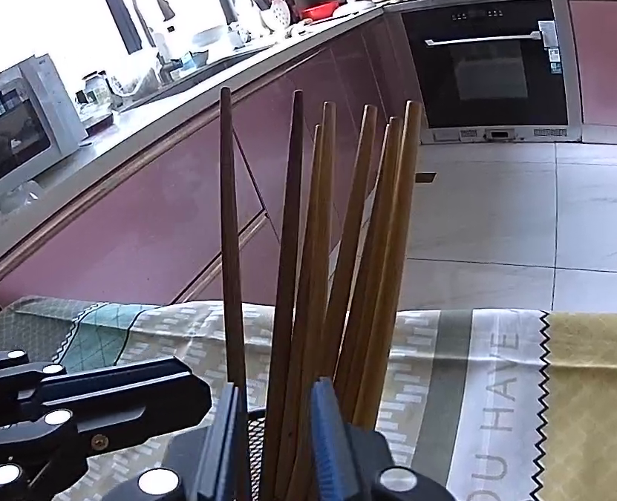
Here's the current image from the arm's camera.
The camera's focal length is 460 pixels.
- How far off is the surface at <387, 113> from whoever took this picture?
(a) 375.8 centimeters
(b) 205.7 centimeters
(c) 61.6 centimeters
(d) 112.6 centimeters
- b
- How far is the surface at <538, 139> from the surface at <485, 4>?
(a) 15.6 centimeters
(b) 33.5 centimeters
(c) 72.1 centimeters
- c
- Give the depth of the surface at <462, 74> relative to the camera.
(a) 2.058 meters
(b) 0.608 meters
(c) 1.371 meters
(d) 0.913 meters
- a
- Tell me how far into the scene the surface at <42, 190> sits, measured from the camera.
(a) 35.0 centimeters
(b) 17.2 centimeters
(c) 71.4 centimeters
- c
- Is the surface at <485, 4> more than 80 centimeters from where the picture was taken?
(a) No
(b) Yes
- b
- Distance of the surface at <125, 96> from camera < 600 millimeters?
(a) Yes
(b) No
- b
